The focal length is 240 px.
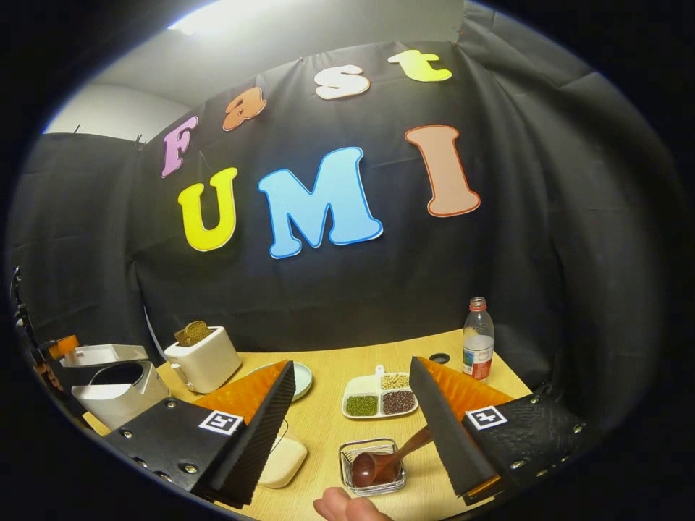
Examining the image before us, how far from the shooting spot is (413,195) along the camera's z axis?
22.94 inches

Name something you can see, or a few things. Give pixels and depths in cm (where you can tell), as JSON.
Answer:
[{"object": "small wire chopstick holder", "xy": [347, 455]}, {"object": "wooden table", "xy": [324, 427], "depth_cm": 35.0}, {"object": "white toaster", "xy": [202, 360], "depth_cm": 48.9}, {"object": "rice cooker", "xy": [119, 395]}, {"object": "pale box", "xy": [283, 459]}, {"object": "pale plate", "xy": [301, 379], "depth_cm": 53.5}]

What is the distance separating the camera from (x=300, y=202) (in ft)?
2.16

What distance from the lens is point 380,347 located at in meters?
0.65

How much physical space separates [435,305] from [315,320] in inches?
14.50

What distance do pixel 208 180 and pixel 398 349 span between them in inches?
37.15

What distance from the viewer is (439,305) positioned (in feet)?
2.05

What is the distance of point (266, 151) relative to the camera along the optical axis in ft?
2.21

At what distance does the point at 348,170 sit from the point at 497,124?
509mm

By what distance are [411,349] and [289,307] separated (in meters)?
0.40

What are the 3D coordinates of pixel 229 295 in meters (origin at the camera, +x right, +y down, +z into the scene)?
(-0.428, 0.142, 0.757)

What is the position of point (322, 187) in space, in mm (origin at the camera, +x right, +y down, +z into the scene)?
(-71, -239, 635)

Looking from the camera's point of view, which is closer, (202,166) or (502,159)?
(502,159)

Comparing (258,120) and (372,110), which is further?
(258,120)

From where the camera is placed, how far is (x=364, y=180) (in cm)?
60.6

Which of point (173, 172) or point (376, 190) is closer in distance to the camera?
point (376, 190)

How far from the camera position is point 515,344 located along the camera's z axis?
556mm

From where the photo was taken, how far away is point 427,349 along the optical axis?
57.7 cm
